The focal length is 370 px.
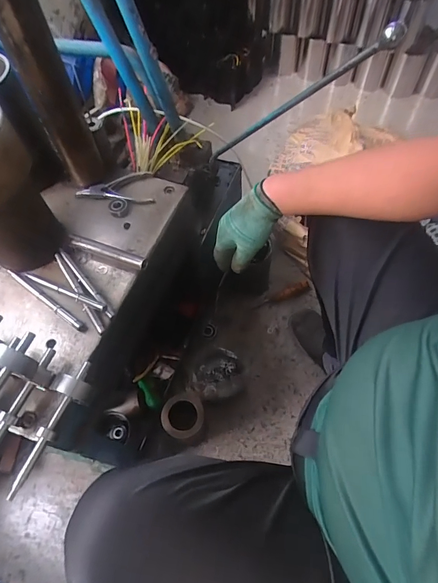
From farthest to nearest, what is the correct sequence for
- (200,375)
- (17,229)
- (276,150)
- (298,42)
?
(298,42) → (276,150) → (200,375) → (17,229)

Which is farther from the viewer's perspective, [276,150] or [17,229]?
[276,150]

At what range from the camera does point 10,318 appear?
1.744 ft

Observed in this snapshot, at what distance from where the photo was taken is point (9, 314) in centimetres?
53.6

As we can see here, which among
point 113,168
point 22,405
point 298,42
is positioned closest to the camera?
point 22,405

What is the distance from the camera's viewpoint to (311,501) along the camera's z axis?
0.42 metres

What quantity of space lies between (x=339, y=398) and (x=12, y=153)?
18.92 inches

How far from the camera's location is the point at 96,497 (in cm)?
37.5

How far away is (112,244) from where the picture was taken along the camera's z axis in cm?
60.6

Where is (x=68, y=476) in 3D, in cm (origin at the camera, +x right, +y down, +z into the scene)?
(-33.6, 41.5, 81.8)

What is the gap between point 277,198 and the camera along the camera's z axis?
51.6 centimetres

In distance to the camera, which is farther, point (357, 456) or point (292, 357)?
point (292, 357)

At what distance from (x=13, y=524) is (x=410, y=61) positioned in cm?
179.8

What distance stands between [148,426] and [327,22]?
152.9 cm

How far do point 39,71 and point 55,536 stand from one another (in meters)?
0.87

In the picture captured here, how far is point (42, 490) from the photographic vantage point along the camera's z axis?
80.9cm

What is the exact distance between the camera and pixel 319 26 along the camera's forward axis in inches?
54.74

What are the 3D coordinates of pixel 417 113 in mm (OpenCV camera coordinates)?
(799, -718, 1471)

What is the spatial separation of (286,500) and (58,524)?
610mm

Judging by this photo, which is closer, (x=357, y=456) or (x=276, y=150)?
(x=357, y=456)

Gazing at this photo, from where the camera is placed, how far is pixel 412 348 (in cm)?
36.5

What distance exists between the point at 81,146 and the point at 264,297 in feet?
2.05

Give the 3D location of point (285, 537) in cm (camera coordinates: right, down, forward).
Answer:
(7.1, 26.3, 39.0)
